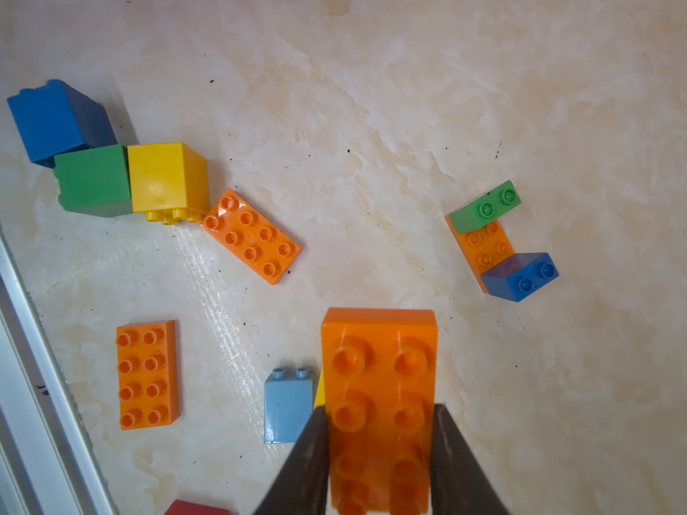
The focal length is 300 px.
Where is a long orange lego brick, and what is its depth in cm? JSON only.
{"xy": [379, 366], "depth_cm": 8.1}
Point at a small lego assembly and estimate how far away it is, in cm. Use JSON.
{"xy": [488, 241], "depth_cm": 22.2}
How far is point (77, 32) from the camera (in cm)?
20.9
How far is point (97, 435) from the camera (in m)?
0.204
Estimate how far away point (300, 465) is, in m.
0.071
